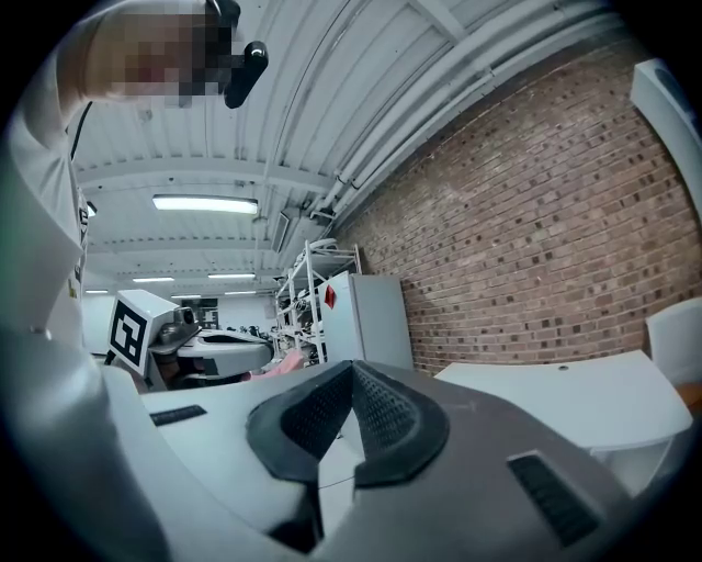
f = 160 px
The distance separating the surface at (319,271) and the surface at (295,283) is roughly 70 centimetres.
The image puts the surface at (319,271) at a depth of 213 centimetres.
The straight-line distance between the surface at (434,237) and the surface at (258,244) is 326 centimetres.
